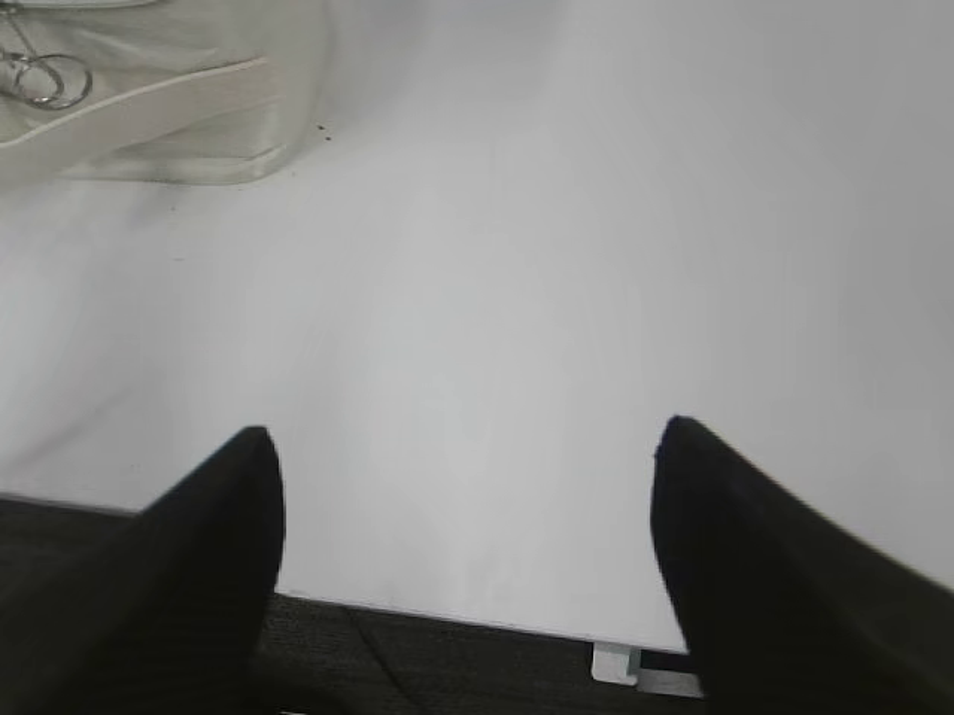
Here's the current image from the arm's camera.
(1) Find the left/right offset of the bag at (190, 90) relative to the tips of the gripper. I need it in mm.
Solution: Left by 121 millimetres
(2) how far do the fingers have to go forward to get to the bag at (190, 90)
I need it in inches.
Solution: 9.7 inches
